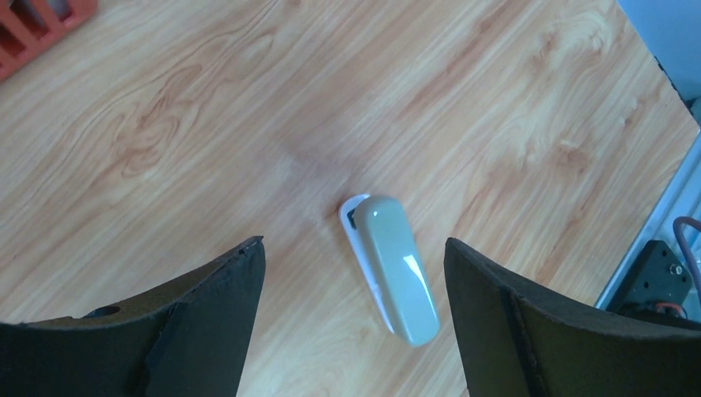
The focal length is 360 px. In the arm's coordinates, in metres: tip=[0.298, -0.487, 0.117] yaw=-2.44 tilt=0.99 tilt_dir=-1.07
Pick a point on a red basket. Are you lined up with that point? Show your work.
Red basket: at (37, 21)
Where the gripper would land if lowered straight down: (308, 236)
Gap right in the image ~ -0.146 m
Gap up in the image ~ 0.108 m
Image right, in the arm's axes = (cos(yaw), sin(yaw)) = (cos(-2.44), sin(-2.44)) = (-0.764, -0.645)
Image up, in the arm's axes = (-sin(yaw), cos(yaw)) = (0.645, -0.764)
Move = gap right * image right + gap up * image up = -0.146 * (-0.764, -0.645) + 0.108 * (0.645, -0.764) = (0.181, 0.012) m
Target = tip + move = (0.298, -0.487) + (0.181, 0.012) = (0.479, -0.475) m
Length of the move = sqrt(0.181**2 + 0.012**2) = 0.181 m
Lined up (within 0.02 m)? 0.181 >= 0.02, so no
